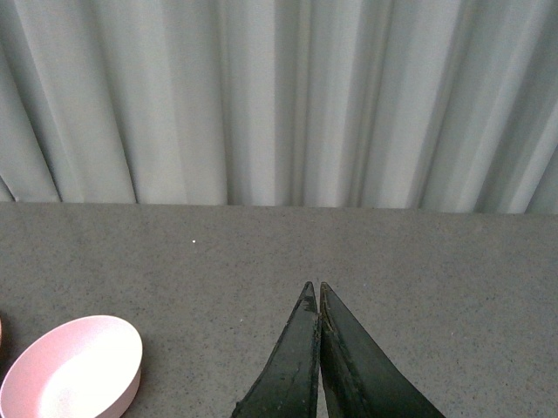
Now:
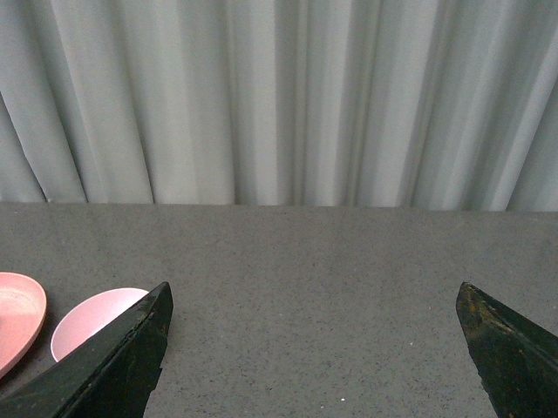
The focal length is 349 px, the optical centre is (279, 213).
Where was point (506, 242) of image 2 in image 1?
[530, 251]
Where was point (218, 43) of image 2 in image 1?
[207, 21]
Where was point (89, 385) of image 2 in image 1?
on the gripper
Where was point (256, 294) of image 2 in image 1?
[253, 317]
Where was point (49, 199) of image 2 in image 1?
[16, 198]
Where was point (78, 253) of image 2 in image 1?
[46, 265]
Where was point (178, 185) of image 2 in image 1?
[163, 184]
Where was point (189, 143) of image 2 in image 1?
[175, 136]
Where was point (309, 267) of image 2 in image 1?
[313, 282]
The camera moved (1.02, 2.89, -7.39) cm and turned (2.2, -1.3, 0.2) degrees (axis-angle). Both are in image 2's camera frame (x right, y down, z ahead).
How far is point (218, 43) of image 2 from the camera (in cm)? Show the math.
In image 1: (207, 21)
Lens distortion: small
Corrected for the turn = (207, 21) rotated by (-2.2, 1.3, -0.2) degrees = (216, 39)
Shift in y = 39 - 43 = -4 px, too small to triangulate
Depth ≈ 58.9 cm
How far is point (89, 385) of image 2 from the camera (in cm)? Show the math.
In image 1: it moves with the camera, so can't triangulate
Depth ≈ 6.4 cm
